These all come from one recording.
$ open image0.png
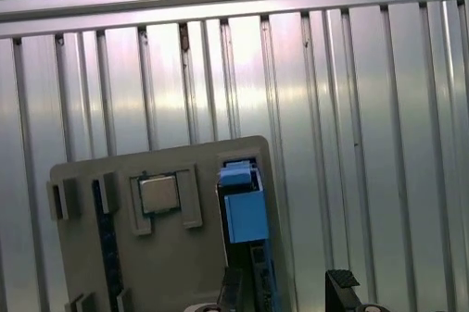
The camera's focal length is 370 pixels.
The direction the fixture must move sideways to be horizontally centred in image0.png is right.
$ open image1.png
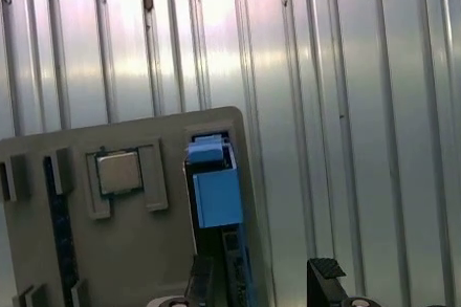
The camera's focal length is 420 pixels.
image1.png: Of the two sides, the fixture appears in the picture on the left.
